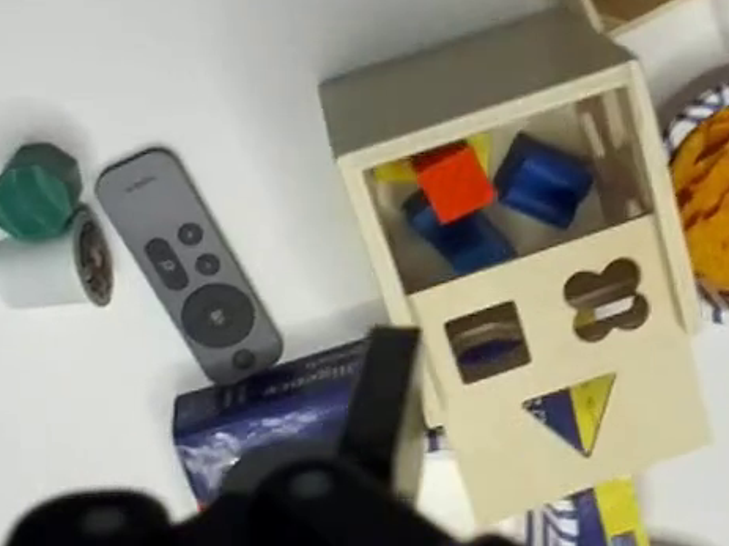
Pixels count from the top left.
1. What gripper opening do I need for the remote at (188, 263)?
Around 47 mm
